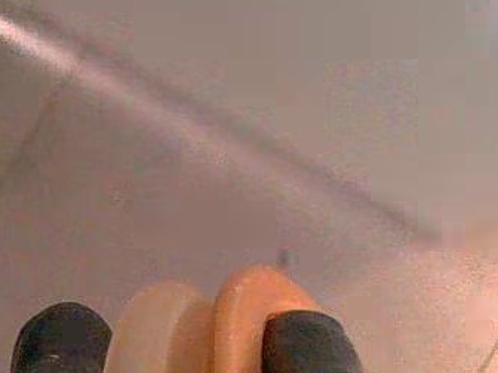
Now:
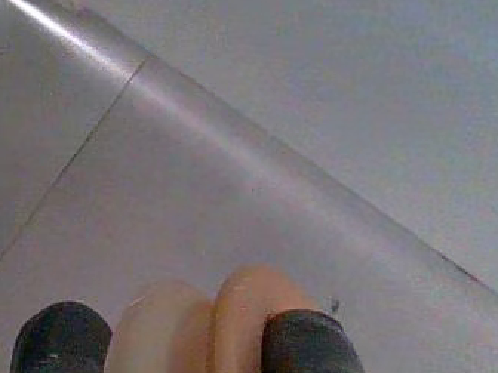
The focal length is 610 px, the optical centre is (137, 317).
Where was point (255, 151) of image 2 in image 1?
[197, 125]
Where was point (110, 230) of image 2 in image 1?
[67, 208]
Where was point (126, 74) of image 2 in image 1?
[69, 66]
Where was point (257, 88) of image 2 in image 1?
[189, 57]
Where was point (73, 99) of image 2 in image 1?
[24, 92]
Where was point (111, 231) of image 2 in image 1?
[68, 210]
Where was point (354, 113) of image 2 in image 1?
[274, 61]
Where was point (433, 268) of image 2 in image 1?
[372, 218]
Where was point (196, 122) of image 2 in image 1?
[140, 103]
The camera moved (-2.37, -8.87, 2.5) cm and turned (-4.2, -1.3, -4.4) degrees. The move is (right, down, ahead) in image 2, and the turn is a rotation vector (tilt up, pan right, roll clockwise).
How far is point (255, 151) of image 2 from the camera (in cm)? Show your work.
Match in image 1: (197, 125)
Lens distortion: small
Corrected for the turn = (197, 125) rotated by (4.2, 1.3, 4.4) degrees = (230, 80)
Shift in y = 80 - 151 = -71 px
Pixels from centre = 80 - 317 = -237 px
Depth = (focal length * move down - pixels from centre * move ahead) / shift = (610 * (-8.87) - (-237) * 2.5) / (-71) = (-5410.7 - (-592.5)) / (-71) = -4818.2 / (-71) = 67.9 cm
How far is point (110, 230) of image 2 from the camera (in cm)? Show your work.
Match in image 1: (67, 208)
Lens distortion: small
Corrected for the turn = (67, 208) rotated by (4.2, 1.3, 4.4) degrees = (90, 157)
Shift in y = 157 - 230 = -73 px
Pixels from centre = 157 - 317 = -160 px
Depth = (focal length * move down - pixels from centre * move ahead) / shift = (610 * (-8.87) - (-160) * 2.5) / (-73) = (-5410.7 - (-400)) / (-73) = -5010.7 / (-73) = 68.6 cm
